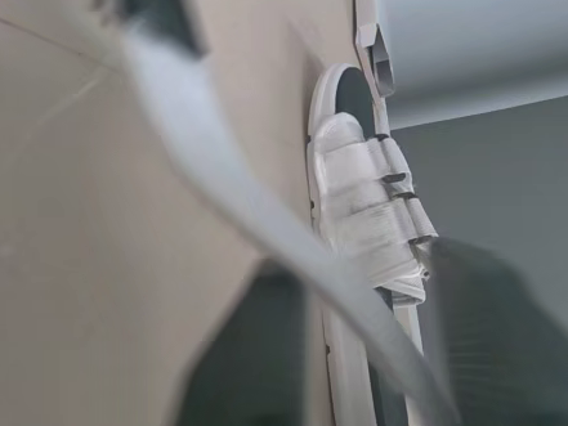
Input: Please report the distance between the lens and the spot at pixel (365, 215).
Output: about 27.5 cm
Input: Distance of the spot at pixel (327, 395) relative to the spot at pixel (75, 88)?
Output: about 19.1 cm
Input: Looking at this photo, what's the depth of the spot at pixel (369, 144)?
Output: about 29.4 cm
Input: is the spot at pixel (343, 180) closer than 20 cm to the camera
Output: nope
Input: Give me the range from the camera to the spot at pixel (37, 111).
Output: about 11.3 cm
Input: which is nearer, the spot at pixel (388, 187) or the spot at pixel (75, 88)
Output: the spot at pixel (75, 88)
